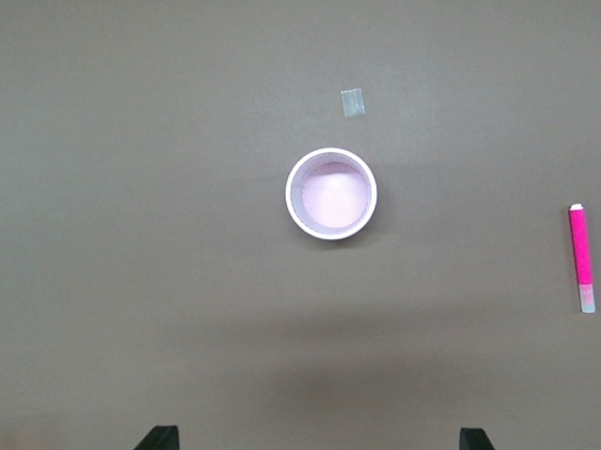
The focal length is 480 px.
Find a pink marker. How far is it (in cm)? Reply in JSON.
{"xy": [577, 213], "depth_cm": 55.6}
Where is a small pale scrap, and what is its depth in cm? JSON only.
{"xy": [353, 107], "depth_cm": 55.1}
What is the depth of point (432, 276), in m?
0.575
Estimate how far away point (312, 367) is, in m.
0.590
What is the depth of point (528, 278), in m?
0.573
